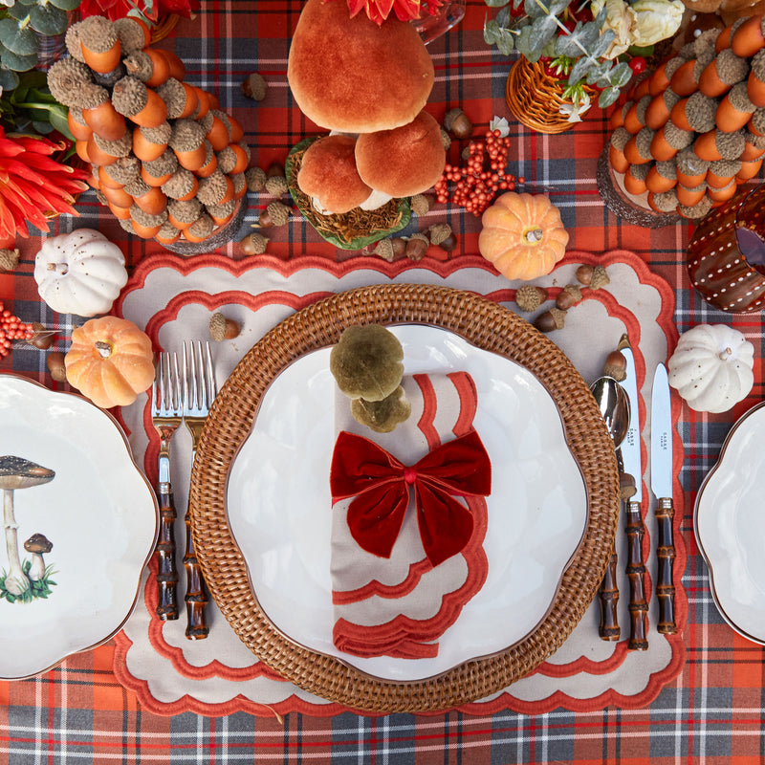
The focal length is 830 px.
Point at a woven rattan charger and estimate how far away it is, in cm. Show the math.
Location: (241, 422)
Edge pixels: (301, 686), (496, 304)
Size in pixels = √((496 - 301)² + (686 - 304)²) = 429 px
Actual size ≈ 32.8 cm
Depth = focal length · actual size / size in pixels = 830 · 32.8 / 429 = 63.5 cm
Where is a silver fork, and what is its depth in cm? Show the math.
Location: (194, 424)
Edge pixels: (194, 639), (197, 340)
Size in pixels = √((197 - 194)² + (639 - 340)²) = 299 px
Actual size ≈ 23.4 cm
Depth = focal length · actual size / size in pixels = 830 · 23.4 / 299 = 65.0 cm
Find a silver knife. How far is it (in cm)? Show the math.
Location: (634, 508)
Edge pixels: (625, 336), (640, 648)
Size in pixels = √((640 - 625)² + (648 - 336)²) = 312 px
Actual size ≈ 24.7 cm
Depth = focal length · actual size / size in pixels = 830 · 24.7 / 312 = 65.7 cm
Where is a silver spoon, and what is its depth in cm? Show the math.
Location: (617, 430)
Edge pixels: (609, 639), (611, 377)
Size in pixels = √((611 - 609)² + (639 - 377)²) = 262 px
Actual size ≈ 20.6 cm
Depth = focal length · actual size / size in pixels = 830 · 20.6 / 262 = 65.3 cm
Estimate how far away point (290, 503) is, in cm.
64.1
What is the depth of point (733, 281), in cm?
61.5
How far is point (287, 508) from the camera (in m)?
0.640
